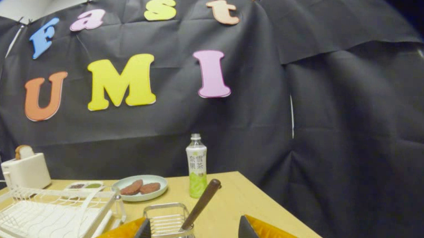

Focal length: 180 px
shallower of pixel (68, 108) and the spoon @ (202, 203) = The spoon @ (202, 203).
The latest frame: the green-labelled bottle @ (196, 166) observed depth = 50 cm.
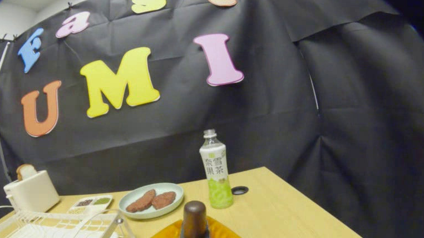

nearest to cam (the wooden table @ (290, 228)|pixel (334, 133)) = The wooden table @ (290, 228).
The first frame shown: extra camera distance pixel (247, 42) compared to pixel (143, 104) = 17 cm.
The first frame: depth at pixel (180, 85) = 85 cm.
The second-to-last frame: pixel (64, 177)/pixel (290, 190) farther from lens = Pixel (290, 190).
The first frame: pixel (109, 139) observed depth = 74 cm.
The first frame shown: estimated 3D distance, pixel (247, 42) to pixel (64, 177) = 134 cm.
